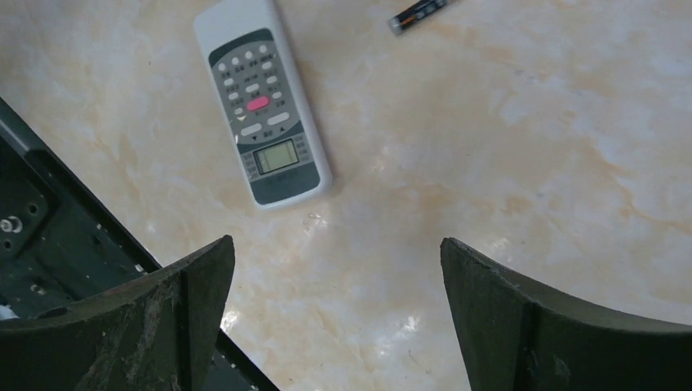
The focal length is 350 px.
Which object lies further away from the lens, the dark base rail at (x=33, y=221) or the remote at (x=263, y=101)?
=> The dark base rail, it's more distant.
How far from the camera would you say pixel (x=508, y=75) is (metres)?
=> It's about 0.204 metres away.
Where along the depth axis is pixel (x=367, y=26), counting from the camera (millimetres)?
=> Estimated at 215 millimetres.
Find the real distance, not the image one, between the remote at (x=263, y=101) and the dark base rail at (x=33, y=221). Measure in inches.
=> 8.4 inches
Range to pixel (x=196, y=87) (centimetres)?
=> I'd say 24.1 centimetres.
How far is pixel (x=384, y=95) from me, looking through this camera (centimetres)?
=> Roughly 21.8 centimetres from the viewpoint.
